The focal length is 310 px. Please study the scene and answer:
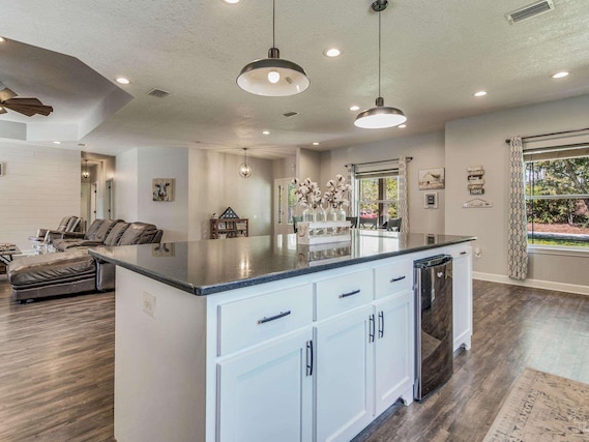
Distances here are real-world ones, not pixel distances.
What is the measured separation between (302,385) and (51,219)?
31.2 feet

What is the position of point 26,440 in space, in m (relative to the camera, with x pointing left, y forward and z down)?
(1.40, 1.60, 1.15)

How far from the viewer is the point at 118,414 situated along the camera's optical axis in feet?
5.15

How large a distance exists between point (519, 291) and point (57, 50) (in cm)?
642

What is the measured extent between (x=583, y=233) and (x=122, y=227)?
308 inches

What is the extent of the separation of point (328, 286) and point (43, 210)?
9.51 meters

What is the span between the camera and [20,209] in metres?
7.74

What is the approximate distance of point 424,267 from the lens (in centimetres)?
192

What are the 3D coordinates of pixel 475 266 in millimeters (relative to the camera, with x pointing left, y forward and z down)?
(-3154, 5308, 791)

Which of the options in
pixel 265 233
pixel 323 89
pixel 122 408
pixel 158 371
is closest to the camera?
pixel 158 371

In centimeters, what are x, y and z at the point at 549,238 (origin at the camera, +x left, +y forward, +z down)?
(-397, 474, 27)

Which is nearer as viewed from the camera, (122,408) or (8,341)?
(122,408)

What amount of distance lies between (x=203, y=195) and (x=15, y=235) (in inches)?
186

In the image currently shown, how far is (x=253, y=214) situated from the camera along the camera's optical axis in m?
9.05

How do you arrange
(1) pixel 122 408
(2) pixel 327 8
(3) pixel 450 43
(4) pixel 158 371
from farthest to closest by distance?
(3) pixel 450 43
(2) pixel 327 8
(1) pixel 122 408
(4) pixel 158 371

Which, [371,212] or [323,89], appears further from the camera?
[371,212]

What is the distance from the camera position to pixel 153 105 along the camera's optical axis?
454 centimetres

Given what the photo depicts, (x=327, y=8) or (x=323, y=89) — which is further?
(x=323, y=89)

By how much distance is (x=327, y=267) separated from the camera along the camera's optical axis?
133 cm

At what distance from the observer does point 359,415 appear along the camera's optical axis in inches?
61.0

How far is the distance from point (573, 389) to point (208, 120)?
5517 millimetres

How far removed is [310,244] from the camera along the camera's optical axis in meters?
2.07

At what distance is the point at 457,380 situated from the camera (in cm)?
216
